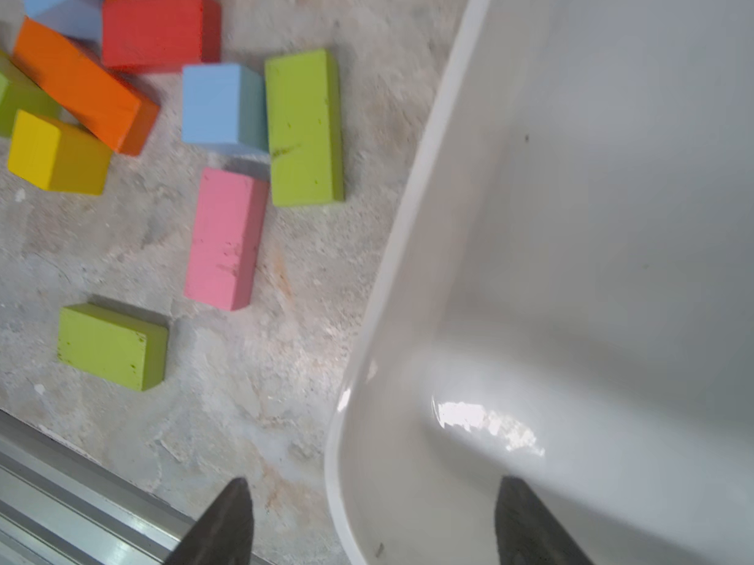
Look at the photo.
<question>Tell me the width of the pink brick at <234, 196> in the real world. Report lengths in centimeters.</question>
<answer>About 3.2 centimeters</answer>
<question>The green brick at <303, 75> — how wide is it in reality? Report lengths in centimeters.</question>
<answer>About 3.3 centimeters</answer>
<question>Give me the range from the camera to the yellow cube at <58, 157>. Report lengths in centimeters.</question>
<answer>About 20.8 centimeters</answer>
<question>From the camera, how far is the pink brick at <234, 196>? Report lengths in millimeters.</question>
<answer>About 196 millimeters</answer>
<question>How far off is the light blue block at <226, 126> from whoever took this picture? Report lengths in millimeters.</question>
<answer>About 178 millimeters</answer>
